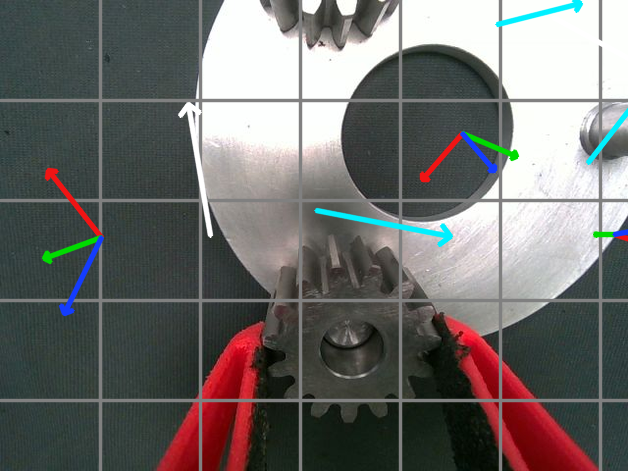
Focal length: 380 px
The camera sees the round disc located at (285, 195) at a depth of 11.3cm.
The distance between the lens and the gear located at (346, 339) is 9.5cm.
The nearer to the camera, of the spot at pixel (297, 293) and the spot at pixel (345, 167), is the spot at pixel (297, 293).
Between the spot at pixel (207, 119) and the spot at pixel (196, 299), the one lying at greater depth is the spot at pixel (196, 299).
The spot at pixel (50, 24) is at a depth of 10.8cm.
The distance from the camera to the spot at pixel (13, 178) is 11.8cm.
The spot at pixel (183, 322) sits 13.1cm from the camera.
